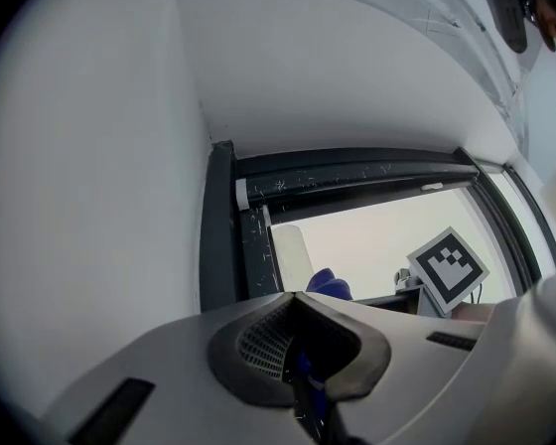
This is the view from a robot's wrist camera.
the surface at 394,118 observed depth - 9.9 inches.
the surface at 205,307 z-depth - 5.0 inches.
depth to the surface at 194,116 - 6.9 inches.
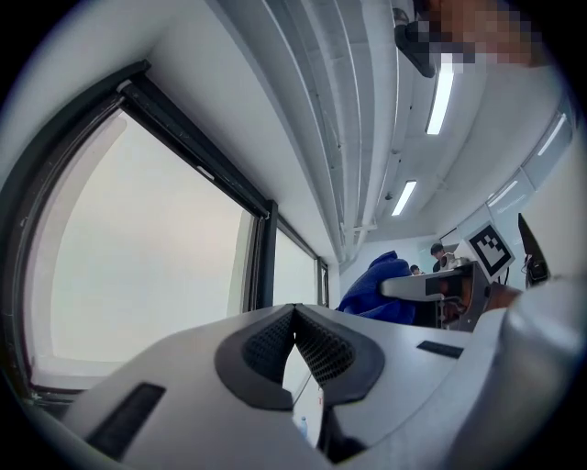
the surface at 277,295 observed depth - 40.1 inches.
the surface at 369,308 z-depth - 5.7 inches.
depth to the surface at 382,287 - 6.0 inches.
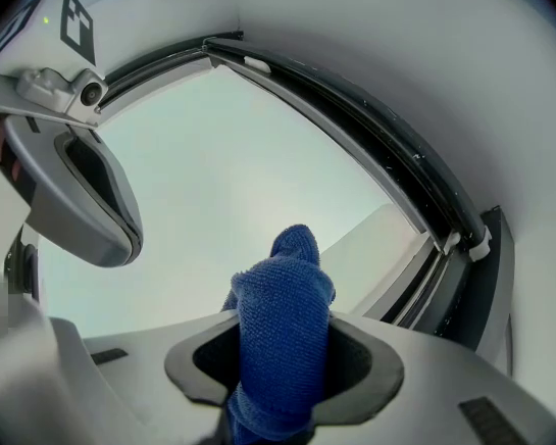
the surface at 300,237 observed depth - 3.8 inches.
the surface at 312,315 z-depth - 2.7 inches.
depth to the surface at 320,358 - 2.4 inches.
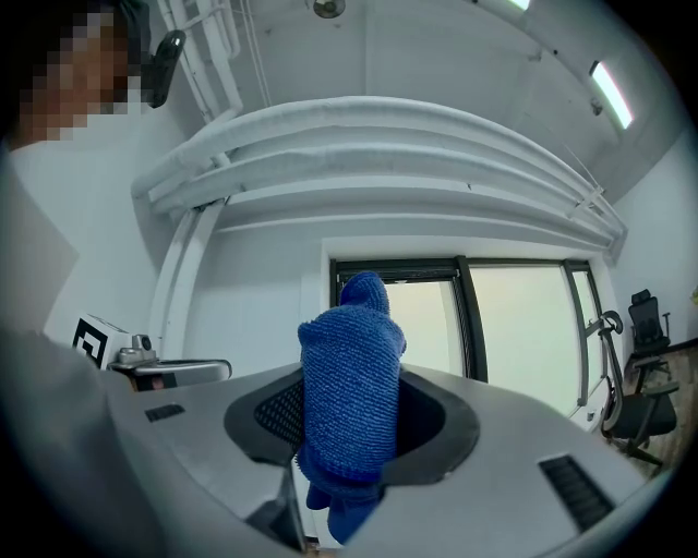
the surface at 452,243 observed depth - 36.1 inches.
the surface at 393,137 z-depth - 22.5 inches.
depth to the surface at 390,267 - 43.2 inches.
